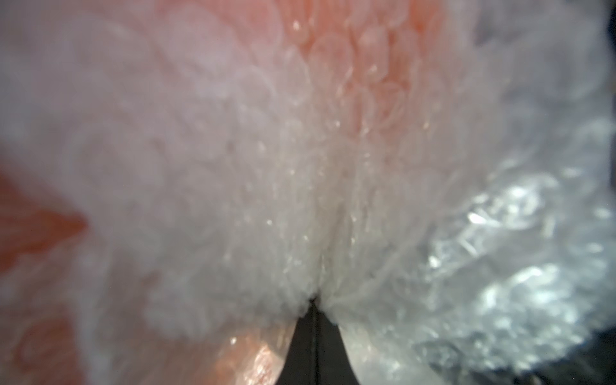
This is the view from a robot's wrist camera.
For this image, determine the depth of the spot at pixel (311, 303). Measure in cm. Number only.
8.7
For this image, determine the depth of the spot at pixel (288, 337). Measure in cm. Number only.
8.8
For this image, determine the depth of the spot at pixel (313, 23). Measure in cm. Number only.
5.6
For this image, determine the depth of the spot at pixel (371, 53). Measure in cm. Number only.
6.0
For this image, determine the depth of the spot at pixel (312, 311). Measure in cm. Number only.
8.3
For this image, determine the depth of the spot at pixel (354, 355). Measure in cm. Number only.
9.4
